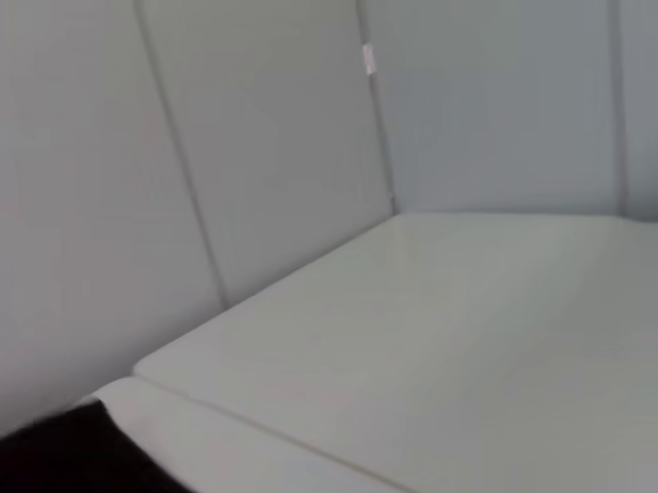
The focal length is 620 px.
How far does the camera sit from the point at <406, 34>, in meters? -> From the lens, the point at <406, 34> is about 0.999 m away.
How far does the camera sit from the point at <121, 54>, in meters? -> From the lens, the point at <121, 54> is about 0.786 m away.
How far does the camera sit from the point at <343, 81>, in meters? -> From the lens, the point at <343, 81> is about 1.028 m away.
How far does the camera sit from the point at <575, 242>, in meters? -> From the lens, the point at <575, 242> is about 0.857 m away.
